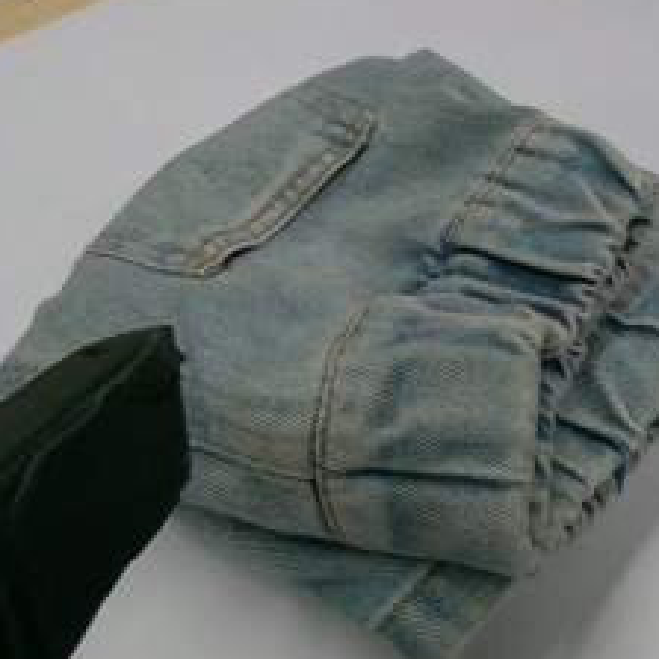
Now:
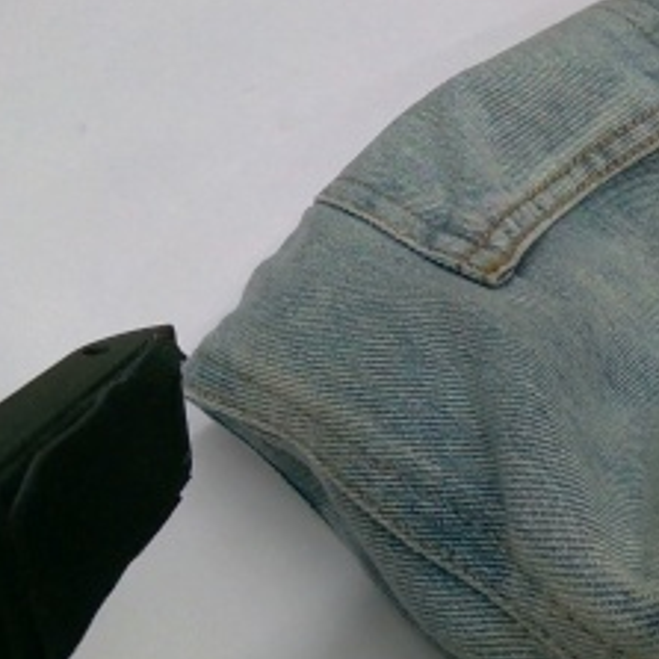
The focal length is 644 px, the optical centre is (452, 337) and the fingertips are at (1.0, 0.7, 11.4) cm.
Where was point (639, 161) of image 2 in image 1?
[320, 190]
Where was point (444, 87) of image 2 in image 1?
[169, 164]
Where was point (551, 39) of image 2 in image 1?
[244, 121]
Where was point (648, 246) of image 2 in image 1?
[334, 243]
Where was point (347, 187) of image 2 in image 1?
[103, 240]
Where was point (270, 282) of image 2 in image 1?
[51, 309]
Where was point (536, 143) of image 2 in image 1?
[244, 190]
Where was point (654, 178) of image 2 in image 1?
[335, 200]
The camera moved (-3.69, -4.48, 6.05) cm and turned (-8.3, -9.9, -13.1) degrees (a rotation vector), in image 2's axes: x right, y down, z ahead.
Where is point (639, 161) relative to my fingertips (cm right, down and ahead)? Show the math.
Same point in image 1: (320, 190)
Lens distortion: small
Corrected for the turn = (320, 190) rotated by (8.3, 9.9, 13.1) degrees = (477, 77)
Shift in x = 477 - 639 = -162 px
Pixels from centre = 477 - 452 = 25 px
Depth = (focal length * move right - pixels from centre * move ahead) / shift = (644 * (-3.69) - 25 * 6.05) / (-162) = (-2376.36 - 151.25) / (-162) = -2527.61 / (-162) = 15.6 cm
Right of the camera = (x - centre x) * depth / focal length = (639 - 452) * 15.6 / 644 = 4.5 cm
Down from the camera = (y - centre y) * depth / focal length = (161 - 337) * 15.6 / 644 = -4.3 cm
Offset = (right, down, depth) - fingertips = (4.5, -4.3, 15.6) - (1.0, 0.7, 11.4) = (3.5, -5.0, 4.2) cm
Between the fingers? no
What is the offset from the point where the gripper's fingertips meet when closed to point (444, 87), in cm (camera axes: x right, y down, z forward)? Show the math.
Same point in image 1: (169, 164)
Lens distortion: small
Corrected for the turn = (169, 164) rotated by (8.3, 9.9, 13.1) degrees = (337, 24)
Shift in x = 337 - 444 = -107 px
Pixels from centre = 337 - 452 = -115 px
Depth = (focal length * move right - pixels from centre * move ahead) / shift = (644 * (-3.69) - (-115) * 6.05) / (-107) = (-2376.36 - (-695.75)) / (-107) = -1680.61 / (-107) = 15.7 cm
Right of the camera = (x - centre x) * depth / focal length = (444 - 452) * 15.7 / 644 = -0.2 cm
Down from the camera = (y - centre y) * depth / focal length = (87 - 337) * 15.7 / 644 = -6.1 cm
Offset = (right, down, depth) - fingertips = (-0.2, -6.1, 15.7) - (1.0, 0.7, 11.4) = (-1.2, -6.8, 4.3) cm
Between the fingers? no
